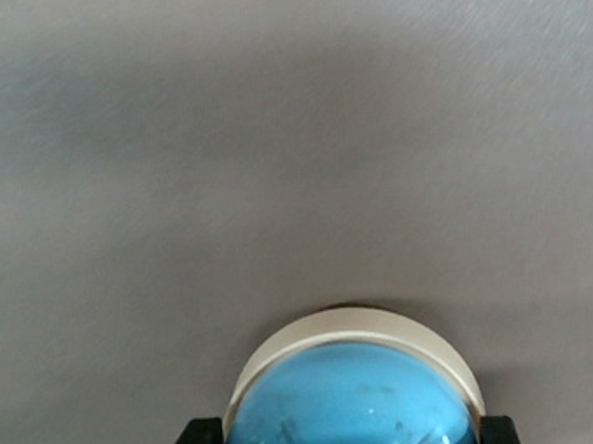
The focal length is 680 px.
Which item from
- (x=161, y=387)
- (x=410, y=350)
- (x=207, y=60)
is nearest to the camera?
(x=410, y=350)

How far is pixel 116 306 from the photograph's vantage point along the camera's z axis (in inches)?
7.04

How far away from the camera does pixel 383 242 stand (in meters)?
0.165

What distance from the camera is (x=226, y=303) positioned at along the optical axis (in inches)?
6.88

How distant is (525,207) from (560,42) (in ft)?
0.130

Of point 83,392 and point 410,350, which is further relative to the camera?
point 83,392

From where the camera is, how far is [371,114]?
158mm

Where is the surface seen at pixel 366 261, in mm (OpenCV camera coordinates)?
(18, 10, 167)

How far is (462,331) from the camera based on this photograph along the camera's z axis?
16.9cm

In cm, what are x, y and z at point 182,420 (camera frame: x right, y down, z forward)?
(-2.9, 5.2, 18.5)

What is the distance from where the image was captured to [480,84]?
6.03 inches

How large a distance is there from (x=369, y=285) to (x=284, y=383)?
0.134ft

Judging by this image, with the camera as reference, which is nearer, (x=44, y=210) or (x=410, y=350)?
(x=410, y=350)

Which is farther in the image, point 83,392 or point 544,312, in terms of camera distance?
point 83,392

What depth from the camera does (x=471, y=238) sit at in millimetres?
162

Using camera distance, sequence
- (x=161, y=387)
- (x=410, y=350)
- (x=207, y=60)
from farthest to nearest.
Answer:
(x=161, y=387)
(x=207, y=60)
(x=410, y=350)

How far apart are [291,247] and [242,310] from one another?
0.021 meters

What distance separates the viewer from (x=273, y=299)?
17.3 cm

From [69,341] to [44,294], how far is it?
14mm

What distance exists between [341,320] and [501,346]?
0.046m

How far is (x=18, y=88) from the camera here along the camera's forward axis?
16.8 cm

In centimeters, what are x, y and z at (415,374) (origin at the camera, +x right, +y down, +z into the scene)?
(2.4, 3.0, 13.3)

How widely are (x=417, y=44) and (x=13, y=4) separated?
9.3 centimetres
